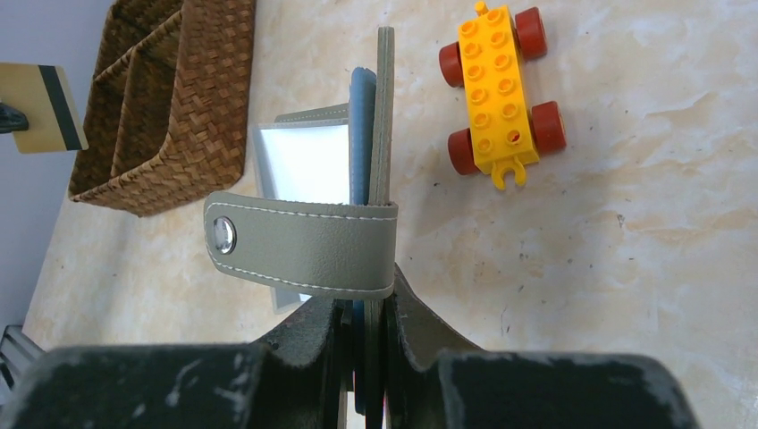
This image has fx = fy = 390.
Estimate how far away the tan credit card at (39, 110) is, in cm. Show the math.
Actual span ≈ 8.0 cm
Endpoints: (25, 65), (53, 151)
Apparent span = √((53 - 25)² + (151 - 65)²) = 90 px
Distance from the camera = focal length × actual span / apparent span = 390 × 8.0 / 90 = 34.7 cm
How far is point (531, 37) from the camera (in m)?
0.221
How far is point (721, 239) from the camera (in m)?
0.171
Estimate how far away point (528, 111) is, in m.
0.210
